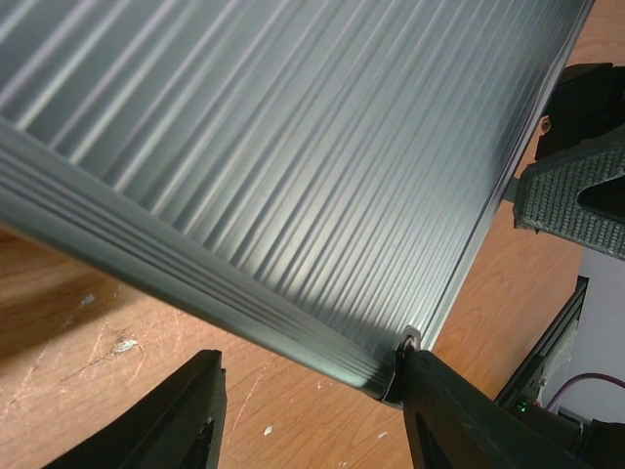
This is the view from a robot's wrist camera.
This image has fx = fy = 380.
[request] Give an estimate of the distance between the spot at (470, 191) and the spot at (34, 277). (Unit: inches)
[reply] 4.4
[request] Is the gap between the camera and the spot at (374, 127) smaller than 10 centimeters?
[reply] yes
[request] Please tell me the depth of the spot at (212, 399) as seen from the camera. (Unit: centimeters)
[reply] 8.5
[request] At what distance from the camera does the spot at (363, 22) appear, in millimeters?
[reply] 71
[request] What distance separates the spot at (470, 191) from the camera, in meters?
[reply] 0.101
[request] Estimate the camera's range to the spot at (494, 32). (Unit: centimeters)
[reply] 9.9
